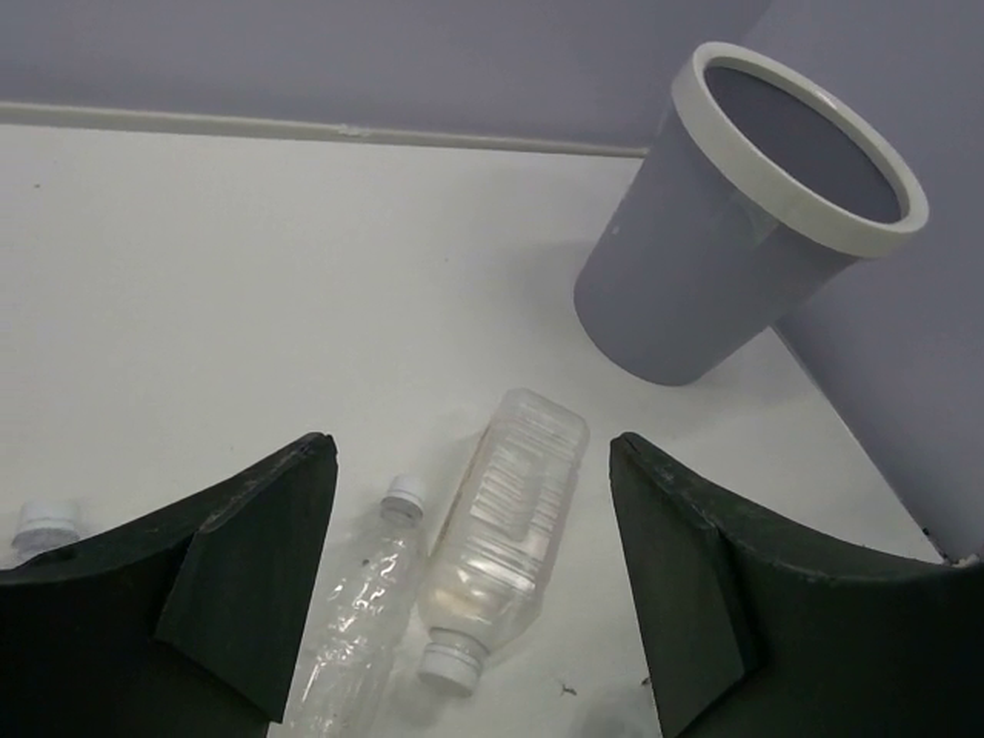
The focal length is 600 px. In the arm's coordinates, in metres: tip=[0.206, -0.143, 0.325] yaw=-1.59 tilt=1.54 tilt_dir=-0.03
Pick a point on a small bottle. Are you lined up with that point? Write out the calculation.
Small bottle: at (346, 661)
Spot straight below the gripper: (308, 681)
Gap right in the image: about 0.023 m
Gap up in the image: about 0.013 m
Image right, in the arm's axes = (cos(yaw), sin(yaw)) = (cos(-1.59), sin(-1.59)) = (-0.019, -1.000)
Image up, in the arm's axes = (-sin(yaw), cos(yaw)) = (1.000, -0.019)
Move = gap right * image right + gap up * image up = 0.023 * (-0.019, -1.000) + 0.013 * (1.000, -0.019) = (0.013, -0.023) m
Goal = tip + move = (0.206, -0.143) + (0.013, -0.023) = (0.219, -0.166) m
Distance to move = sqrt(0.013^2 + (-0.023)^2) = 0.026 m
Lined up (within 0.02 m)? 0.026 >= 0.02, so no
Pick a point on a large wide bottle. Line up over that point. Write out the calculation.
Large wide bottle: at (480, 600)
Spot straight below the gripper: (308, 681)
Gap right in the image: about 0.093 m
Gap up in the image: about 0.043 m
Image right, in the arm's axes = (cos(yaw), sin(yaw)) = (cos(-1.59), sin(-1.59)) = (-0.019, -1.000)
Image up, in the arm's axes = (-sin(yaw), cos(yaw)) = (1.000, -0.019)
Move = gap right * image right + gap up * image up = 0.093 * (-0.019, -1.000) + 0.043 * (1.000, -0.019) = (0.041, -0.094) m
Goal = tip + move = (0.206, -0.143) + (0.041, -0.094) = (0.247, -0.237) m
Distance to move = sqrt(0.041^2 + (-0.094)^2) = 0.103 m
Lined up before moving (within 0.02 m)? 0.103 >= 0.02, so no
